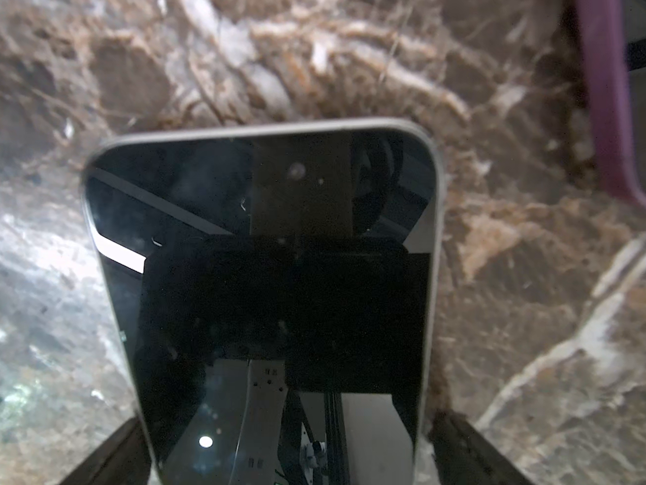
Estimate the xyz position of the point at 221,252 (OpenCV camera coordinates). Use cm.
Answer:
(-2.4, 0.2, 7.4)

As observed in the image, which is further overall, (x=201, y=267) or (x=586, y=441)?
(x=586, y=441)

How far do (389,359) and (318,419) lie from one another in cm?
2.5

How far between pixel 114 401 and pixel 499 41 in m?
0.122

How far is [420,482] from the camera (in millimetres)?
105

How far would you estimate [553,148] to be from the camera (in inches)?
2.97

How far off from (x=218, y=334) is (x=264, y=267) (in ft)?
0.068

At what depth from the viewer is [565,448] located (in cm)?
10.5

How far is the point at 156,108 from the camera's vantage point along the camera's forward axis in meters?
0.065

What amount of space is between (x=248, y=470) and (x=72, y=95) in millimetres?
99

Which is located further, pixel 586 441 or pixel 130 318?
pixel 586 441

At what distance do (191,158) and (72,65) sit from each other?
0.028 m

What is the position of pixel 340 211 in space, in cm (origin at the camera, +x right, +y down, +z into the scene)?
(0.3, -0.6, 7.4)

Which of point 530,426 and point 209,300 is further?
point 530,426

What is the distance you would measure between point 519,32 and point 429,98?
19mm

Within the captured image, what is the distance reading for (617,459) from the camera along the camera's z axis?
0.355 feet

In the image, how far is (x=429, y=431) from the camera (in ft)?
0.323

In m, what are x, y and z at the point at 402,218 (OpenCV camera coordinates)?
(0.017, -0.005, 0.076)

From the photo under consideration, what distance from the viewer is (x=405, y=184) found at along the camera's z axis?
0.074 meters

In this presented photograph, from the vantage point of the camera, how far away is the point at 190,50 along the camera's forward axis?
63mm

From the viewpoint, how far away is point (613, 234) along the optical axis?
0.084 m
